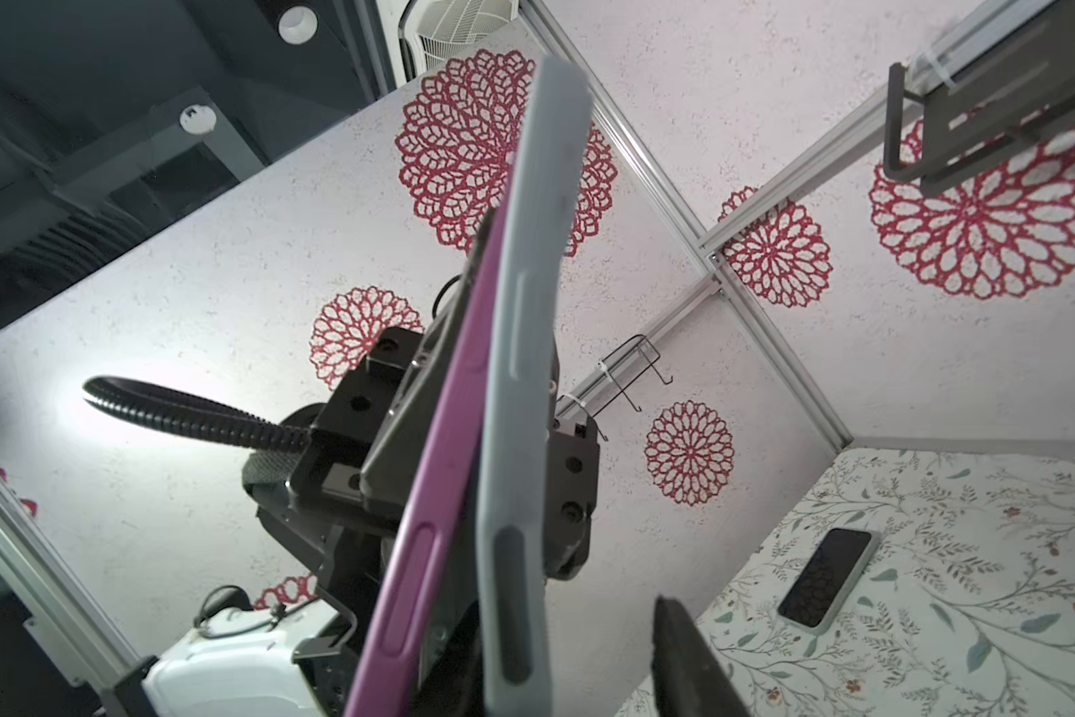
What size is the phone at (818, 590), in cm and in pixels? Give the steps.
Real size ~ 14.4 cm
Endpoints: (798, 625), (855, 529)
Size in pixels = sqrt((855 - 798)**2 + (625 - 529)**2) = 112 px
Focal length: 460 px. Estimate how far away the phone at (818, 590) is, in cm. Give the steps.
Distance = focal length * real size / size in pixels = 460 * 14.4 / 112 = 59.1 cm
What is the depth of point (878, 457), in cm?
72.0
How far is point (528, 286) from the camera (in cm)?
7.9
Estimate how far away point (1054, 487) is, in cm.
48.4
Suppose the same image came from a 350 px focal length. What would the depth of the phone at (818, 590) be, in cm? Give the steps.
Distance = focal length * real size / size in pixels = 350 * 14.4 / 112 = 45.0 cm
